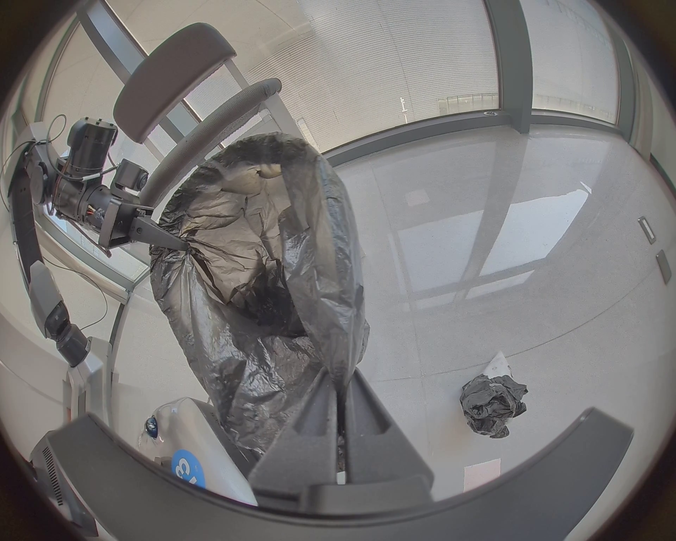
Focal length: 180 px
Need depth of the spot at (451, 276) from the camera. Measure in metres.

Measured from the camera, the spot at (451, 276) is 0.378 metres away.

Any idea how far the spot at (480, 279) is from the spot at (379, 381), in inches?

Measured in 3D, the distance from the spot at (480, 279) to the spot at (379, 381) is 12.5 inches.

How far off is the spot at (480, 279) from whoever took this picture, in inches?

The z-distance from the camera to the spot at (480, 279) is 13.5 inches.

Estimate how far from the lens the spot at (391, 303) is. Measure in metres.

The spot at (391, 303) lies at roughly 0.413 metres from the camera.

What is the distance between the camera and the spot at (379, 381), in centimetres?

The spot at (379, 381) has a depth from the camera of 34.0 centimetres.

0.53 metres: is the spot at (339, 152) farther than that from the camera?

yes

